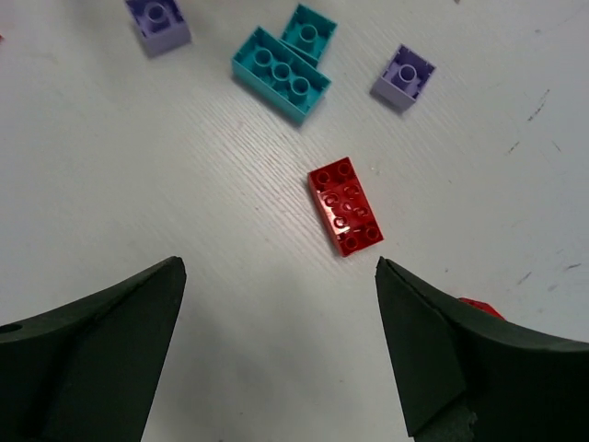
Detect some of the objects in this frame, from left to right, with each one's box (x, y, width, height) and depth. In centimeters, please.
1. purple toy brick: [126, 0, 65, 57], 24.4 cm
2. teal toy brick: [232, 27, 98, 97], 24.6 cm
3. teal toy brick: [281, 5, 56, 62], 25.4 cm
4. red toy brick: [308, 157, 76, 100], 25.0 cm
5. purple toy brick: [372, 45, 63, 66], 26.2 cm

